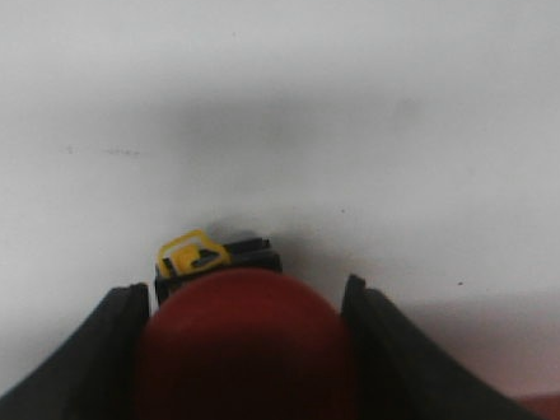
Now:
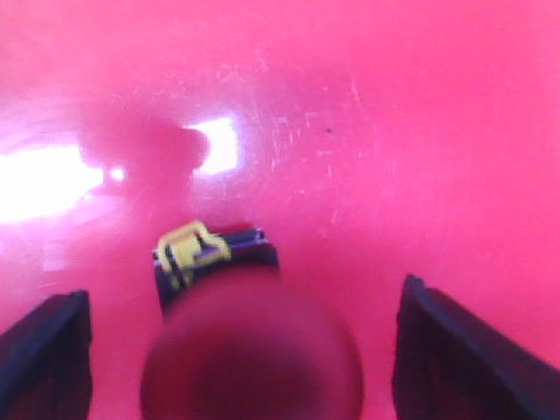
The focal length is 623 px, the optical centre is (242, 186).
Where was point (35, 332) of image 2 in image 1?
on the gripper
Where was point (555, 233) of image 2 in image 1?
out of view
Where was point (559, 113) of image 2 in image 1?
out of view
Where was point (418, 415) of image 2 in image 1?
on the gripper
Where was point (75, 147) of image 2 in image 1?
out of view
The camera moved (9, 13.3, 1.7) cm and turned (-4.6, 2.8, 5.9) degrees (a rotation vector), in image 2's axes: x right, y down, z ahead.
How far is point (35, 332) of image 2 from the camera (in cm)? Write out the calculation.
Same point in image 1: it moves with the camera, so can't triangulate
Depth by eye: about 9.7 cm
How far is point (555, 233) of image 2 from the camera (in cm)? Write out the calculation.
Same point in image 1: out of view, so can't triangulate
Depth by eye: about 19.0 cm
